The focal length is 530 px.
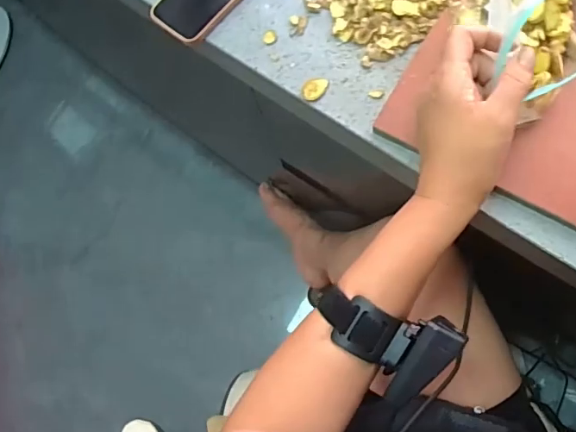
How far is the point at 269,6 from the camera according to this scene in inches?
19.25

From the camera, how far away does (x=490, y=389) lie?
0.510 meters

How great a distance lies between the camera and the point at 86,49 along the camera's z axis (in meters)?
1.364

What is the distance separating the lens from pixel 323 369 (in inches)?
13.30

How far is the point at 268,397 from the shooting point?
1.123ft

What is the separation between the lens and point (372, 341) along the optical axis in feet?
1.101

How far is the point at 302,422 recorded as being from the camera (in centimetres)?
33.5

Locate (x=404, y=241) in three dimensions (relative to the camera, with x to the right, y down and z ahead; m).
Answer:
(0.075, 0.016, 0.336)

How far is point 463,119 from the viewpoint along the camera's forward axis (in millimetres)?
315

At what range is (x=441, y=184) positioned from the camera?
1.090 feet
